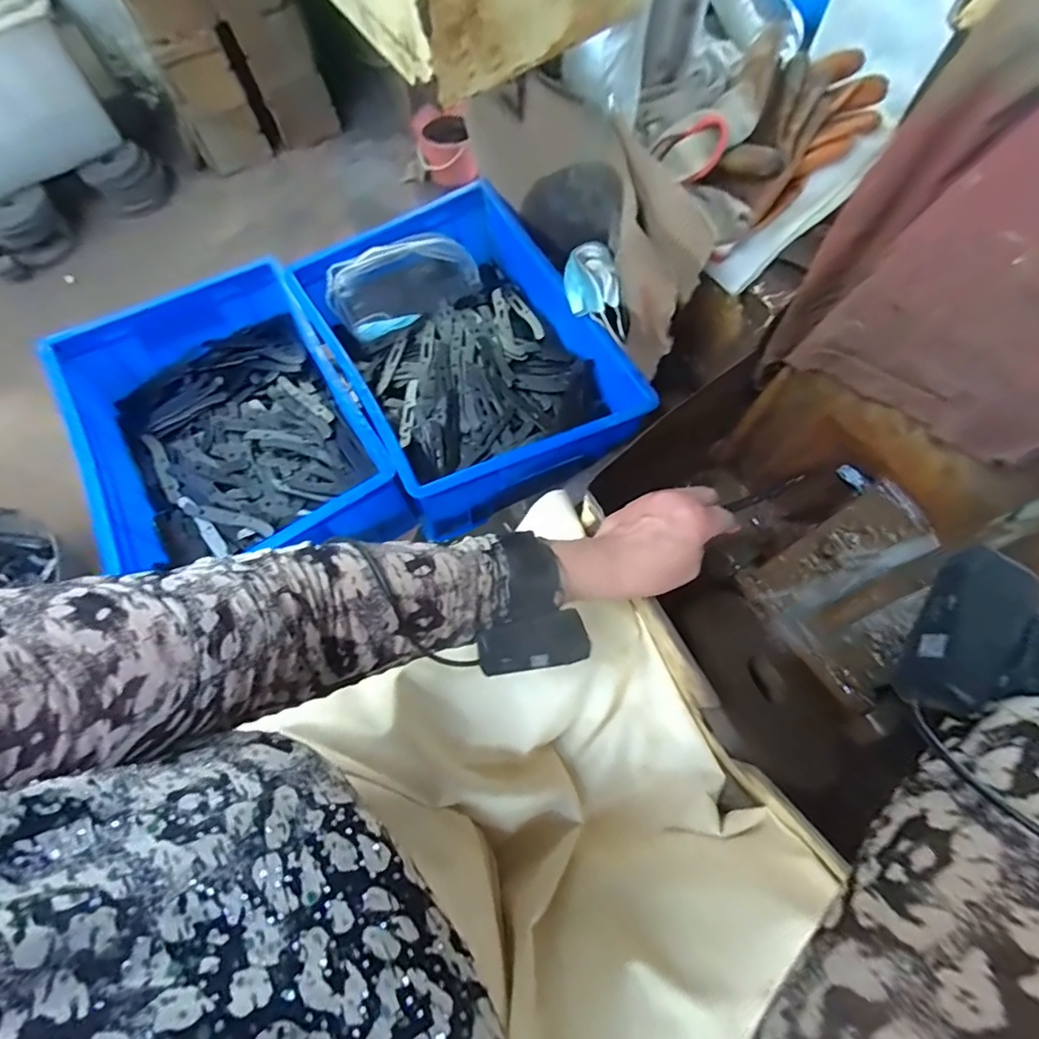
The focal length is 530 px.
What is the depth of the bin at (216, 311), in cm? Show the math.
Opposite edges: (93, 534), (384, 448)
Physical size ≈ 36.8 cm
Apparent size = √((384 − 93)² + (534 − 448)²) = 303 px
Depth = focal length × physical size ÷ apparent size = 530 × 36.8 ÷ 303 = 64.4 cm
